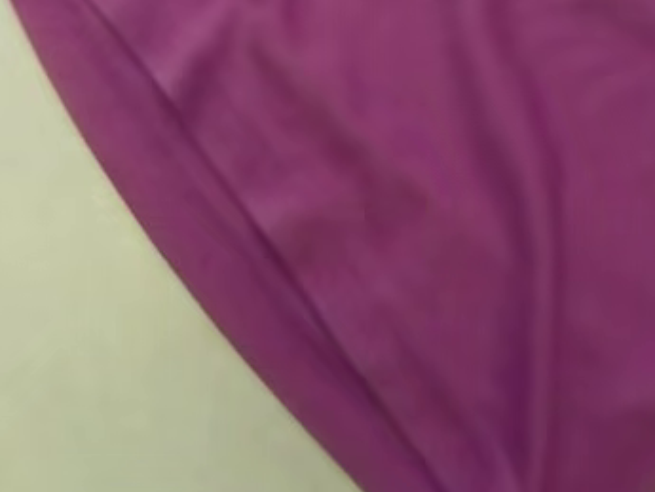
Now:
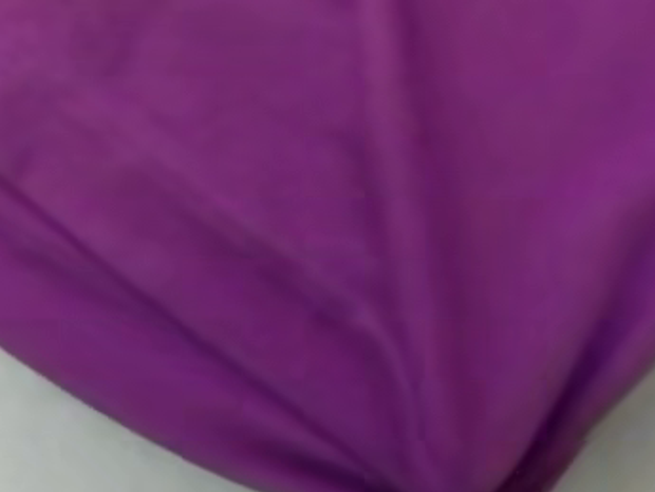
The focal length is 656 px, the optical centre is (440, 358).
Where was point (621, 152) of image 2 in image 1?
[652, 374]
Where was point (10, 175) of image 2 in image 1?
[296, 277]
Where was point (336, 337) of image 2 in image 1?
[472, 437]
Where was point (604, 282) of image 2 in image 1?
[626, 444]
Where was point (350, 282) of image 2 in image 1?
[489, 409]
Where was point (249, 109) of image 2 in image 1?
[458, 295]
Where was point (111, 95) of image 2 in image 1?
[377, 256]
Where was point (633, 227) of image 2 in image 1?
[648, 417]
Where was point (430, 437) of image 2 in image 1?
out of view
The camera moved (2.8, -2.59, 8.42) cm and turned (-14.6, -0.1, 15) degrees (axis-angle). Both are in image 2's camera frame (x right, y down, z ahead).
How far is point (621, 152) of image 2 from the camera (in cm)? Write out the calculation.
Match in image 1: (652, 374)
Lens distortion: too large to triangulate
Depth by eye: about 11.4 cm
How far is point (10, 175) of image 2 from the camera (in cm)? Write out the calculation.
Match in image 1: (296, 277)
Lens distortion: too large to triangulate
Depth by eye: about 10.5 cm
